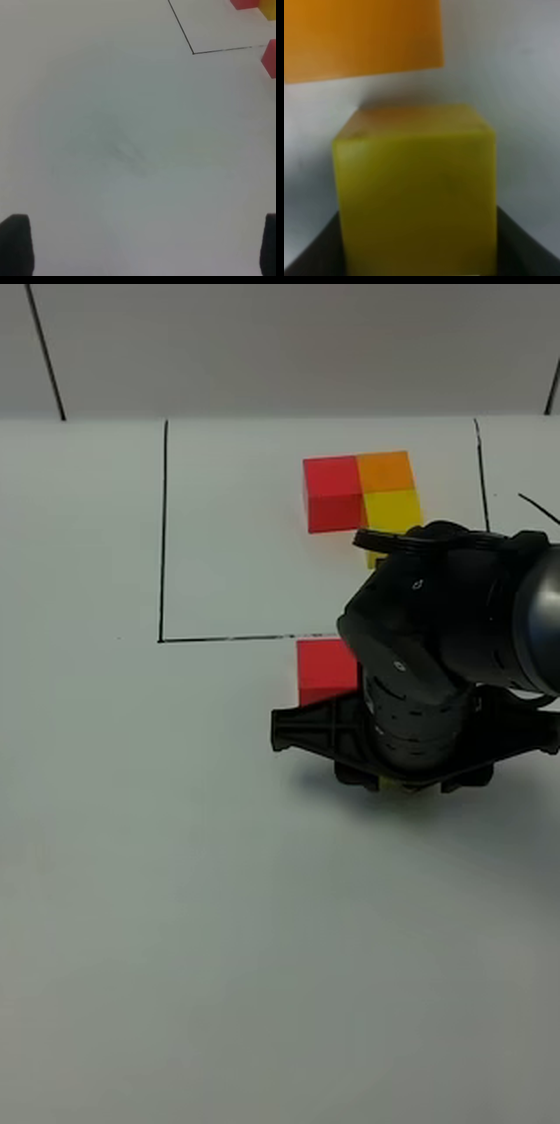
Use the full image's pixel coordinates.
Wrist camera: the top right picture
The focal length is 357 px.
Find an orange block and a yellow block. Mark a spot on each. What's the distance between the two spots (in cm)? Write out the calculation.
Orange block: pixel (357, 31), depth: about 8.9 cm
Yellow block: pixel (416, 188), depth: about 8.9 cm
Offset across the image: about 4.1 cm
Depth offset = 8.9 - 8.9 = 0.0 cm
Total distance = sqrt(offset across the image^2 + depth offset^2) = sqrt(4.1^2 + 0.0^2) = 4.1 cm
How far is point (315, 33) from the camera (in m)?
0.089
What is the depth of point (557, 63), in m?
0.133
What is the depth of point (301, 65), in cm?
9.0
